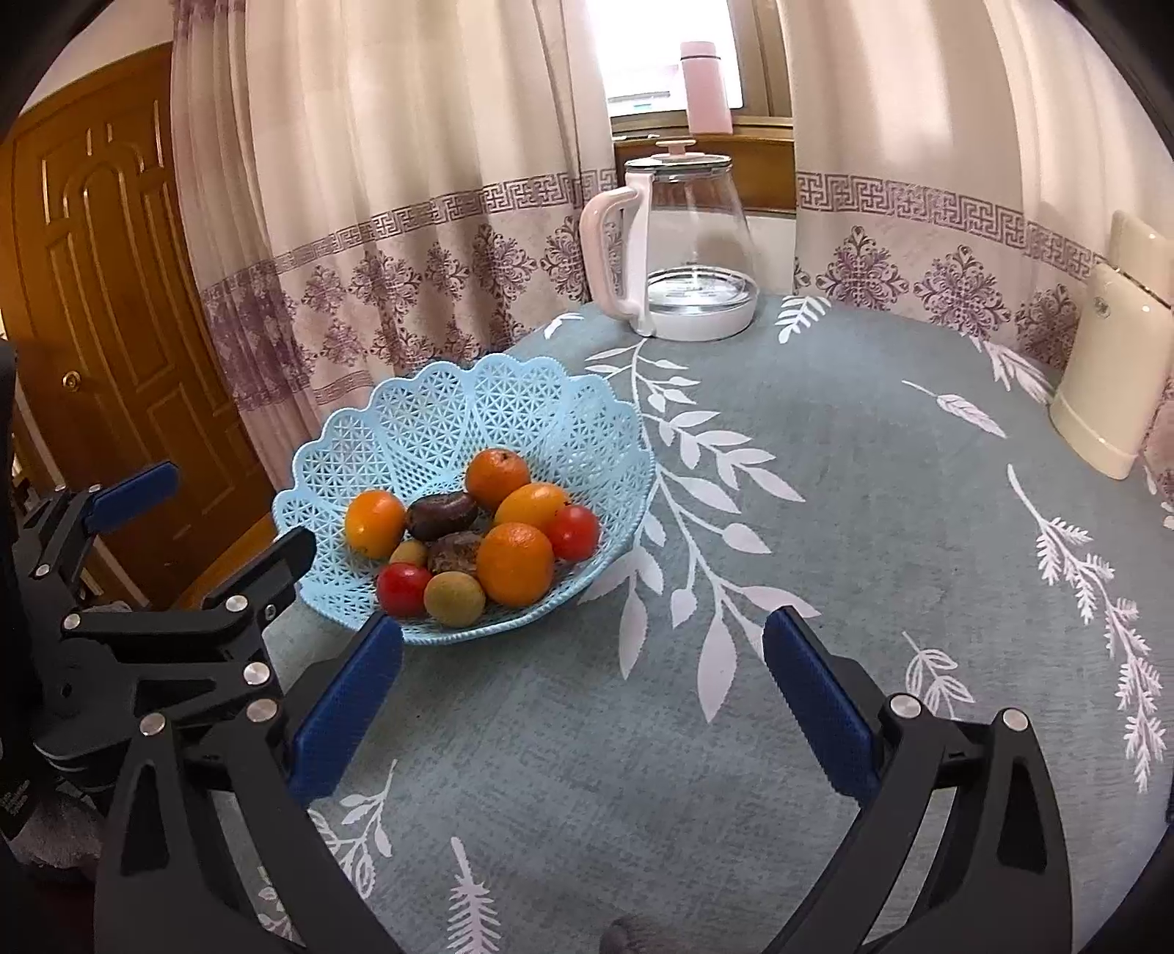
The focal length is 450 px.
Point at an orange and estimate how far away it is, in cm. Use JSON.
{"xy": [515, 558], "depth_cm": 19.7}
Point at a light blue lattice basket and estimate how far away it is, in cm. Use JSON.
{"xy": [413, 442], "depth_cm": 30.6}
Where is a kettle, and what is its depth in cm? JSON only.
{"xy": [687, 249], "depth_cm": 40.3}
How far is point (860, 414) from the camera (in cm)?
30.3
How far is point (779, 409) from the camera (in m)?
0.32
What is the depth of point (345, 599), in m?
0.20
